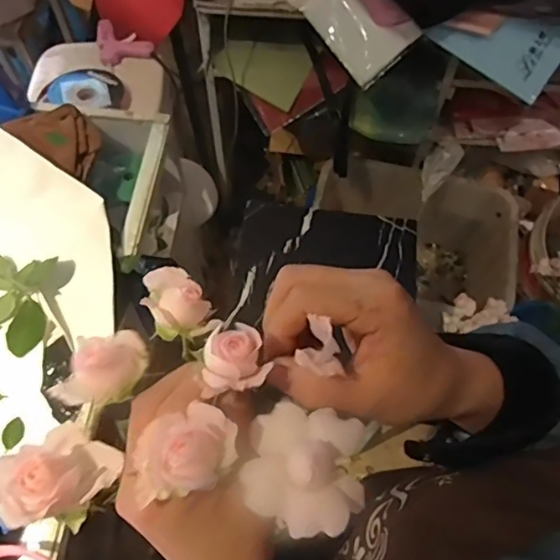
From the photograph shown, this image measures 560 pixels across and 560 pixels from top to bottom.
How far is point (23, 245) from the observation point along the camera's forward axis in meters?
0.69

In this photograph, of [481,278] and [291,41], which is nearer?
[291,41]

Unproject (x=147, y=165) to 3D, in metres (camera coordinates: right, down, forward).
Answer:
(-0.190, -0.165, 0.783)

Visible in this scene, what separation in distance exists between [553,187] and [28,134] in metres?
1.43

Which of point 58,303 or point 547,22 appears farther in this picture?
point 547,22

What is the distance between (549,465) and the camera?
28.3cm

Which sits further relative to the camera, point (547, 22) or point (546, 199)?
point (546, 199)

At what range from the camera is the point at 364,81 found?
1.01 m

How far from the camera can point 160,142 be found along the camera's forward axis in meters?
0.80

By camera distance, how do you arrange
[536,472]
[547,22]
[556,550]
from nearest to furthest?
[556,550] < [536,472] < [547,22]

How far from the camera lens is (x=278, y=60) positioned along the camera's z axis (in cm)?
118.0

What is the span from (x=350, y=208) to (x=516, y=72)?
2.097 ft

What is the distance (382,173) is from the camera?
4.942 feet

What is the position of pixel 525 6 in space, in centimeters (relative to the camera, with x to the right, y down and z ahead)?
(45.9, -51.2, 101.5)

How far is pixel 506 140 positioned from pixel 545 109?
0.14 meters

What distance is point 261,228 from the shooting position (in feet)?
3.12

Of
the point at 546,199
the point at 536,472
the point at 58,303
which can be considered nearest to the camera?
the point at 536,472

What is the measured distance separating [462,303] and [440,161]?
1.273 feet

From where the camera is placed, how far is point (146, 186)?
775 millimetres

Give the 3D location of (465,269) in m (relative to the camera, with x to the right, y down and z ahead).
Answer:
(0.564, -0.030, 1.646)

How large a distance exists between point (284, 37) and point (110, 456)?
3.609 feet

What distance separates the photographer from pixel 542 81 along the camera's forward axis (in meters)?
1.04

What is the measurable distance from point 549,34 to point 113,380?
1.09m
